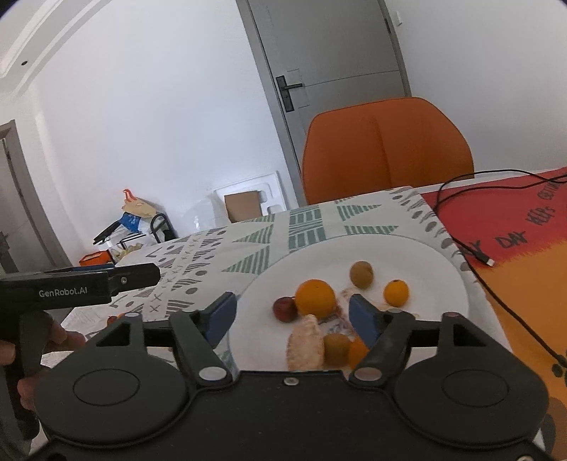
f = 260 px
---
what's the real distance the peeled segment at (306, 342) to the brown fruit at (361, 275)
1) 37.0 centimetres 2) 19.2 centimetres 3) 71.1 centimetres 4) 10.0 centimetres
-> 4)
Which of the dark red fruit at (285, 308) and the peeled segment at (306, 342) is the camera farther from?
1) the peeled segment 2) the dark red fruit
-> 2)
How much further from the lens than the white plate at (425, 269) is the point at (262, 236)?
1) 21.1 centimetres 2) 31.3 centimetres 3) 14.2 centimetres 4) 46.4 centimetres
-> 1)
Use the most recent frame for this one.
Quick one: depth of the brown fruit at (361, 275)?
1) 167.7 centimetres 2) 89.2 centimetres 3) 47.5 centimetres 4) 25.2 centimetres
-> 4)
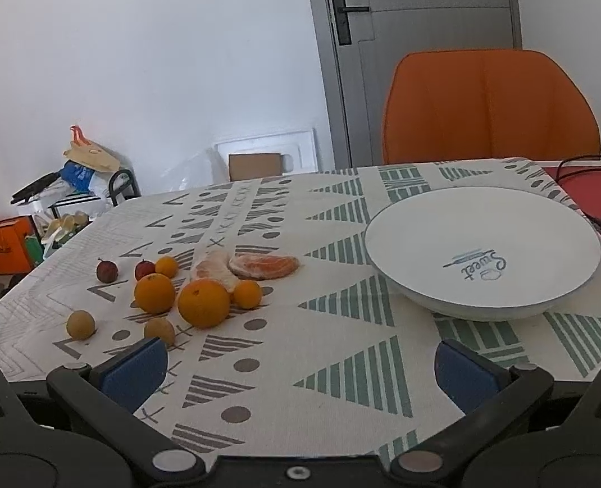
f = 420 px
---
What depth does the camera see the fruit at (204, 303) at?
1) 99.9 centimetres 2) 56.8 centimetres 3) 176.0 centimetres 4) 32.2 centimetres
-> 4)
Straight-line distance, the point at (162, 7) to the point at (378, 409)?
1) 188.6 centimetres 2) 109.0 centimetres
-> 1)
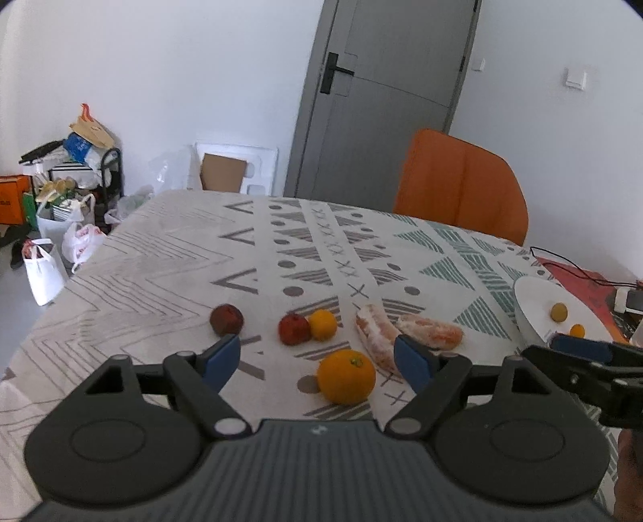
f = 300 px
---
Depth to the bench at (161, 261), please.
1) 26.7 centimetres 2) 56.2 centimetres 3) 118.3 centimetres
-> 1)
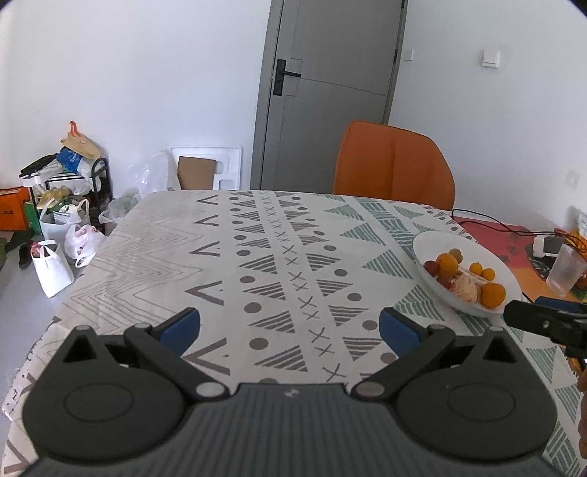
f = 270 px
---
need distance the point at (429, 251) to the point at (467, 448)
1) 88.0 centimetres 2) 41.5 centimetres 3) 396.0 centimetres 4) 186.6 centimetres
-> 2)
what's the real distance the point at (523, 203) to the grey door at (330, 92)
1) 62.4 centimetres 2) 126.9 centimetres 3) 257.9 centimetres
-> 2)
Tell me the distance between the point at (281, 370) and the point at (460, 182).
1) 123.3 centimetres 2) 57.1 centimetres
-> 1)
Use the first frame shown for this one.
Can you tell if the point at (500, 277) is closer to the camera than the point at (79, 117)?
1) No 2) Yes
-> 2)
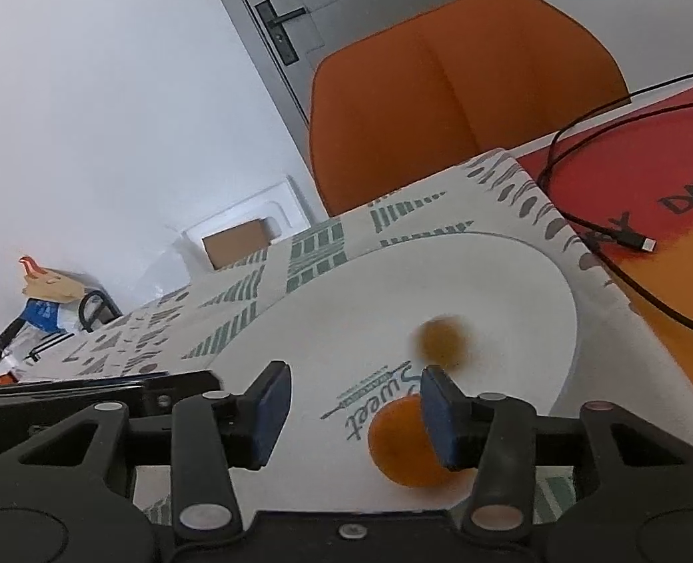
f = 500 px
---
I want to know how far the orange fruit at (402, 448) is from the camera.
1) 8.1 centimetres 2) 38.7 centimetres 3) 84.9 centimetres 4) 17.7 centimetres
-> 4)
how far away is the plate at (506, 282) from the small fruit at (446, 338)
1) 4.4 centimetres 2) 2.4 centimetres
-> 1)
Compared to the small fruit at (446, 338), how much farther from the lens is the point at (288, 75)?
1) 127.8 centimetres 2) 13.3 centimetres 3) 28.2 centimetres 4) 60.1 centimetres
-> 1)
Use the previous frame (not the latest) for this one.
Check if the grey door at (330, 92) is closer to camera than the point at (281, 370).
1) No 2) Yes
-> 1)
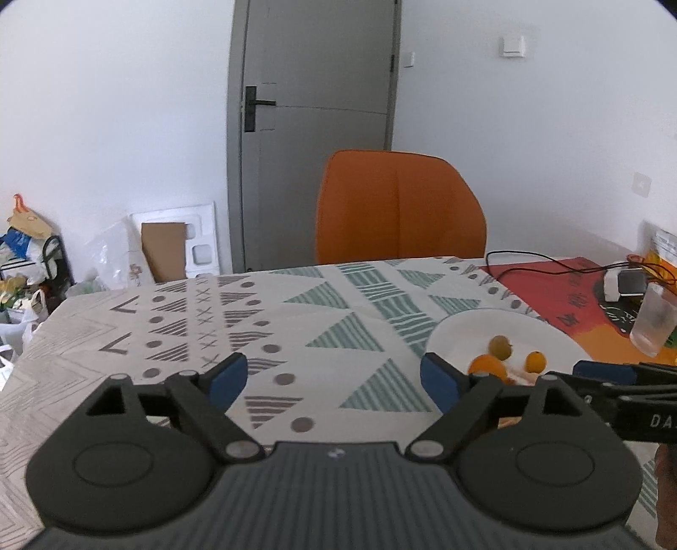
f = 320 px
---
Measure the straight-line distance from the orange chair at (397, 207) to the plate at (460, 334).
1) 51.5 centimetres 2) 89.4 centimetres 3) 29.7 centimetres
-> 1)
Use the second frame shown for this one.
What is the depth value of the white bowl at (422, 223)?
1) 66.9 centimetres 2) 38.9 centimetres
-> 2)
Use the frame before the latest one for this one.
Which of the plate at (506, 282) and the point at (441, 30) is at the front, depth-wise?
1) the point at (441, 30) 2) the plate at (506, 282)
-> 2)
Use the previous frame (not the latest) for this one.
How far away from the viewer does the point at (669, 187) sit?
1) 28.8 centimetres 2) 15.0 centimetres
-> 1)
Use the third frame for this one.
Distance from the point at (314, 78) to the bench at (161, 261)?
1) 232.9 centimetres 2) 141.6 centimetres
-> 2)
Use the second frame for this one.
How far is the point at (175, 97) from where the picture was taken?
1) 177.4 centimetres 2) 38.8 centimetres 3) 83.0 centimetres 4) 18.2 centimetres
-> 1)
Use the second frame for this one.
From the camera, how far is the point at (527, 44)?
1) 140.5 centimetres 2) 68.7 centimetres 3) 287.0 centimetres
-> 1)
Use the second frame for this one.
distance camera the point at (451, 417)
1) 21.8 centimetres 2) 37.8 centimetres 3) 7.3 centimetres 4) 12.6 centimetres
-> 1)
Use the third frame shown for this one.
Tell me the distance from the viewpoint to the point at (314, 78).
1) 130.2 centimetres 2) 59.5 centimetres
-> 1)
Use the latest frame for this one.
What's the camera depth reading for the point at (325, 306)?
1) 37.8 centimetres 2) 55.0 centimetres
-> 1)
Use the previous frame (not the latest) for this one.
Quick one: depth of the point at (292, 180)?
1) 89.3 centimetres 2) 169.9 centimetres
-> 2)
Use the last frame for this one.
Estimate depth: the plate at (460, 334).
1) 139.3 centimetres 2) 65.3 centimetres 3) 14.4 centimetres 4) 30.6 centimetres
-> 4)
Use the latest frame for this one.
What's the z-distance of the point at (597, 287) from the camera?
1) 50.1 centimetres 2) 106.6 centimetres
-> 1)
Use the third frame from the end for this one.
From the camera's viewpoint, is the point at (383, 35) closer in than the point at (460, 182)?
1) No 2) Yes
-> 1)
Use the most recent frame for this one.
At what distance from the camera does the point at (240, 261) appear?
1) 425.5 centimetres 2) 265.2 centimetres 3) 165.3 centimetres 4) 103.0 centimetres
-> 3)
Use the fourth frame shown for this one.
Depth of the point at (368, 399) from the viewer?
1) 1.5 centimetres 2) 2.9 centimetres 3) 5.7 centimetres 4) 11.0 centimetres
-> 3)
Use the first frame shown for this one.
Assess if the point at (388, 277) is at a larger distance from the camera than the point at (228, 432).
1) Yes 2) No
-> 1)
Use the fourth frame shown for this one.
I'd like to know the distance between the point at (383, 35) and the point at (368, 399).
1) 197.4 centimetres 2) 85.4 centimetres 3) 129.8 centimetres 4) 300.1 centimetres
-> 1)
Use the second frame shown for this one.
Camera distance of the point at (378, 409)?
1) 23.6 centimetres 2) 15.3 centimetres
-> 1)
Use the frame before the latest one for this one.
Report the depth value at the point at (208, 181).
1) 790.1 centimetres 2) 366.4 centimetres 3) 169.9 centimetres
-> 3)
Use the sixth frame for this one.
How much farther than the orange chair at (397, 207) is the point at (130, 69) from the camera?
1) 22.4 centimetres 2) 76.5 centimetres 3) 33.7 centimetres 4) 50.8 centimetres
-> 1)
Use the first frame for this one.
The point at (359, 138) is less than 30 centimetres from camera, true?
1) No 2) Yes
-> 1)
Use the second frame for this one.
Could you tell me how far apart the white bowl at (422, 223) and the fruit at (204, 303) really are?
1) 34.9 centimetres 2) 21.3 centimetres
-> 2)
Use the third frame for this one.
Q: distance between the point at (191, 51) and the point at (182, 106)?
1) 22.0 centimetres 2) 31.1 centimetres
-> 2)
